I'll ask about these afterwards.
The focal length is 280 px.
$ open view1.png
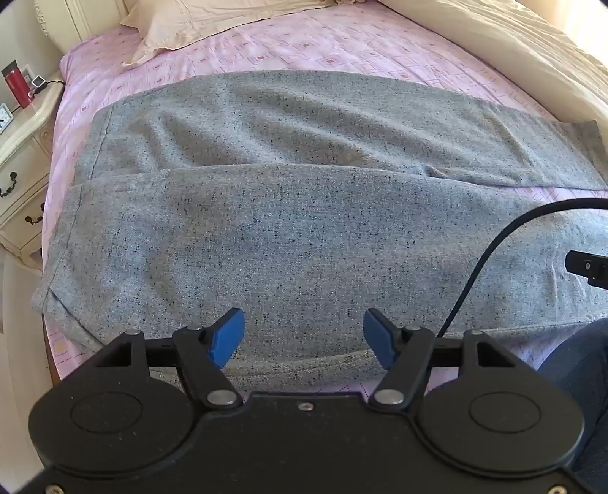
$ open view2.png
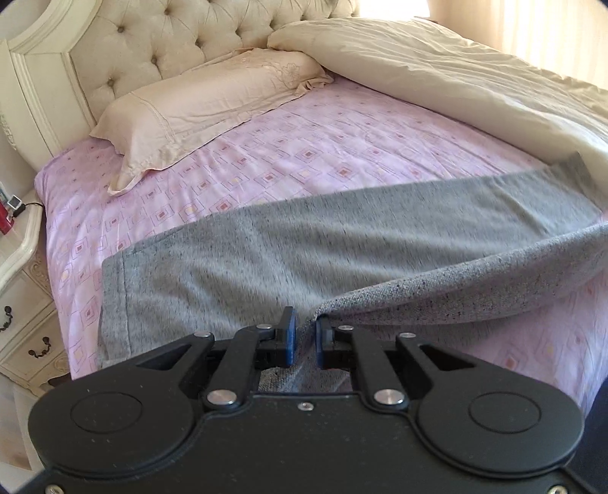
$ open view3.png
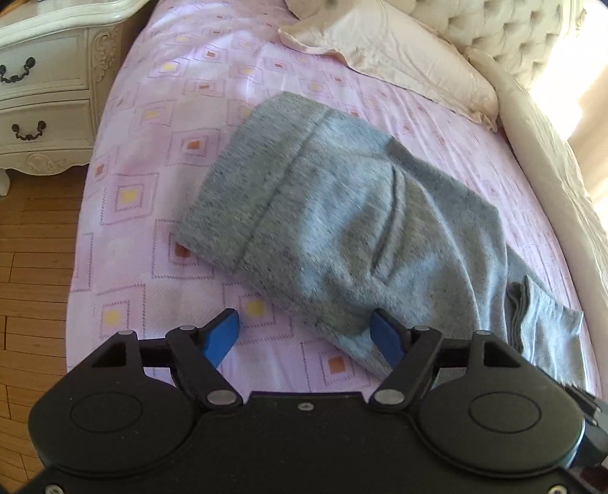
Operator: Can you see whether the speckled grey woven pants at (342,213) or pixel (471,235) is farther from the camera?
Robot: pixel (471,235)
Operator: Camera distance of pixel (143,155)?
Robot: 0.166 meters
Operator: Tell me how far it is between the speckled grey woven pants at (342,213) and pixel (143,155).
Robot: 0.141 meters
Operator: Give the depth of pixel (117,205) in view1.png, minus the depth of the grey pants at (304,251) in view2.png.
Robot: -0.085 meters
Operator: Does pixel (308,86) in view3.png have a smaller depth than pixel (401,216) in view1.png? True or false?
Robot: false
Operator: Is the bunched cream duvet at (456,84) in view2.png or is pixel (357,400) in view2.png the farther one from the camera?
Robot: the bunched cream duvet at (456,84) in view2.png
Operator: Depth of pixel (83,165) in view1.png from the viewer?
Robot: 0.266 meters
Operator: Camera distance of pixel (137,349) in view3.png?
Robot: 0.076 meters
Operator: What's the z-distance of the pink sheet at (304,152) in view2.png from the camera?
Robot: 0.451 meters
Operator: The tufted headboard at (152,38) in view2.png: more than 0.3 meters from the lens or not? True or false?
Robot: true
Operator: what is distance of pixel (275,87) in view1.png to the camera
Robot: 0.305 meters
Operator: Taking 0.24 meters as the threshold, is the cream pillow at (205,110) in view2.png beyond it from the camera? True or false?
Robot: true
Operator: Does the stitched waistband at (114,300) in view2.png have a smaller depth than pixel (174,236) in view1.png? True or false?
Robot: false
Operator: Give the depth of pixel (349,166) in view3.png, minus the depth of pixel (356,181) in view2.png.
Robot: -0.222 meters
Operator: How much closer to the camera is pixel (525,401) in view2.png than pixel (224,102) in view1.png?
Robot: 0.254 meters
